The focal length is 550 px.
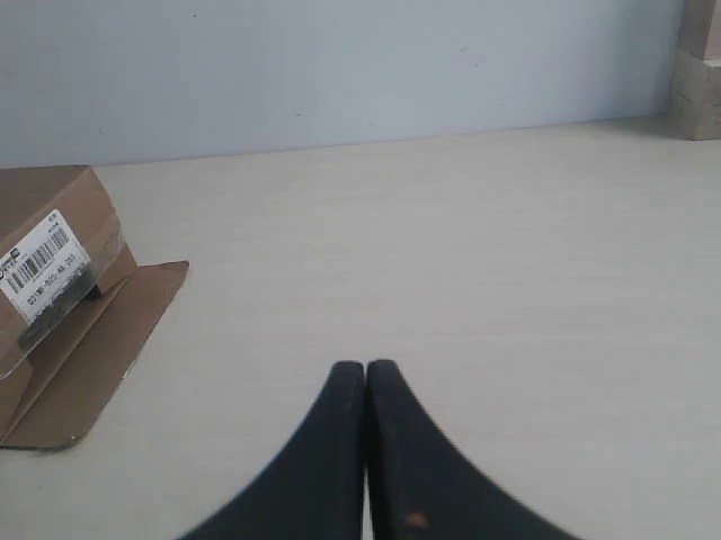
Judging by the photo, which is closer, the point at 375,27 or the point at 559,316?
the point at 559,316

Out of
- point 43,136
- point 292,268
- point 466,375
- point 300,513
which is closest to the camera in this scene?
point 300,513

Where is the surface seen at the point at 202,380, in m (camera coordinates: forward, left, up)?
(0.375, 0.105, -0.090)

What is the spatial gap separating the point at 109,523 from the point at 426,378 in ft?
0.642

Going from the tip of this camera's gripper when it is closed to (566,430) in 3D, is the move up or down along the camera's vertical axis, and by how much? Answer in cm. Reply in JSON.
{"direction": "down", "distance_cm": 7.0}

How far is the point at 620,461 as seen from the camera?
297 mm

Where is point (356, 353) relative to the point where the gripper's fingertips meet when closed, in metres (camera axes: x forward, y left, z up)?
(0.261, 0.003, -0.040)

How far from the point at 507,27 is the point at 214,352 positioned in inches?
17.55

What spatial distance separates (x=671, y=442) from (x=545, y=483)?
0.075m

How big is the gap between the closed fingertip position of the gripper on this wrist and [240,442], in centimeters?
23.8

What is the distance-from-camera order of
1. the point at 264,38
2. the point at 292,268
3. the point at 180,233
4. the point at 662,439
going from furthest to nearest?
the point at 264,38 > the point at 180,233 > the point at 292,268 > the point at 662,439

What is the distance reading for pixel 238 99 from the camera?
2.123ft

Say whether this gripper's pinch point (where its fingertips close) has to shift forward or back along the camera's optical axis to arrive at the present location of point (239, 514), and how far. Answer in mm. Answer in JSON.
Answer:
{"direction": "back", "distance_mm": 56}

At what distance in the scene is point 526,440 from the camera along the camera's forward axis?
0.313 metres

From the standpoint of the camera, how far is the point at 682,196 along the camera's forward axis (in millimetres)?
499

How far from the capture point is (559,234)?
18.49 inches

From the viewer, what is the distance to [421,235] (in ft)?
1.609

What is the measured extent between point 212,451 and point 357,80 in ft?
1.441

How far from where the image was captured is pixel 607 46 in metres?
0.599

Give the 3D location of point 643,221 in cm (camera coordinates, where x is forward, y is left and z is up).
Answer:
(47.4, -24.1, 2.2)

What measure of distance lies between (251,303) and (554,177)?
32.1 cm

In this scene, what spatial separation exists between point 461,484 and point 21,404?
38.2 centimetres

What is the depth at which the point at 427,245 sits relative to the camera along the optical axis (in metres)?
0.478

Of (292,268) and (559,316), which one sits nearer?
(559,316)

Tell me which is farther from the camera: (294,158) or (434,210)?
(294,158)

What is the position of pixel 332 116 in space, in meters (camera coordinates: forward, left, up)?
(0.655, 0.031, 0.154)

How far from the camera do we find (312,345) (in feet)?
1.285
